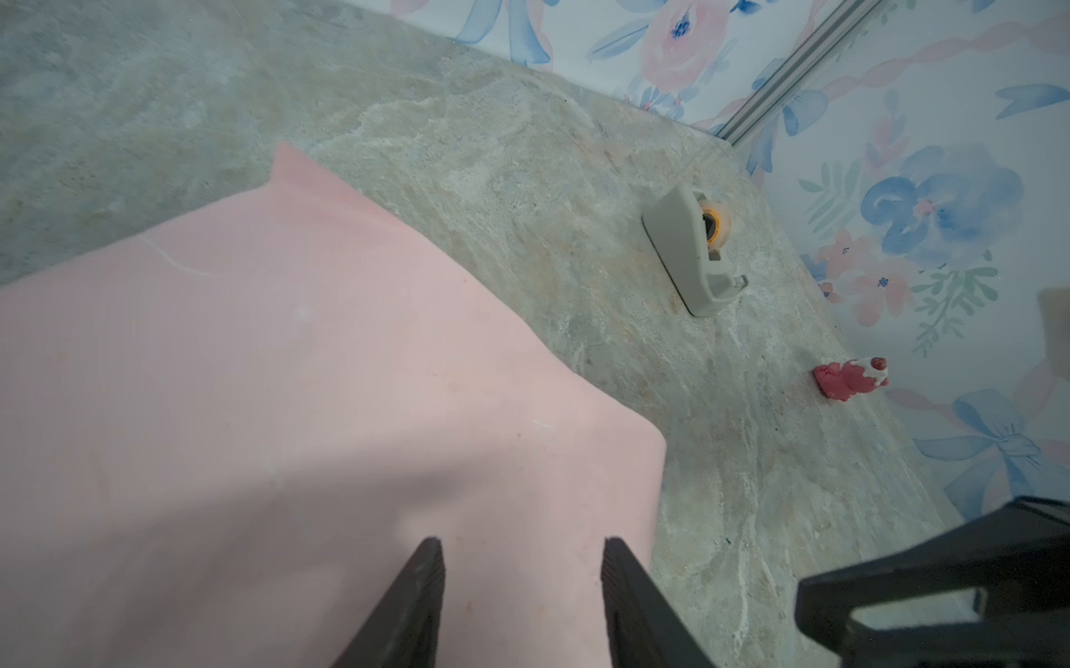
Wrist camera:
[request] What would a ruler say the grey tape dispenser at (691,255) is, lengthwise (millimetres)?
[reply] 118 millimetres.
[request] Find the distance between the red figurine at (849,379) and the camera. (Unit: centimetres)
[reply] 41.7 centimetres.
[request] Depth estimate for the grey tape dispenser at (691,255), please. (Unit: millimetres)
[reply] 361 millimetres.
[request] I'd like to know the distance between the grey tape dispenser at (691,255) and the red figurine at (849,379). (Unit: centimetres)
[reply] 23.8 centimetres.
